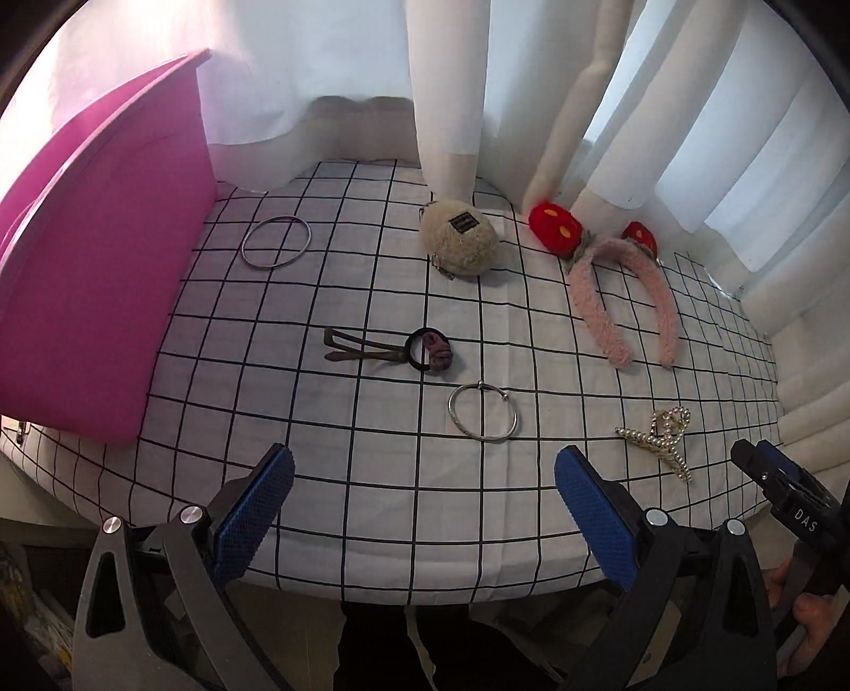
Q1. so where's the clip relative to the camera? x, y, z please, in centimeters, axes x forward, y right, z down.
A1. (25.2, -2.4, -0.3)

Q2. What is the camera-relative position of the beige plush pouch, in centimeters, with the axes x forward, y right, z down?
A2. (26.0, 2.9, -9.6)

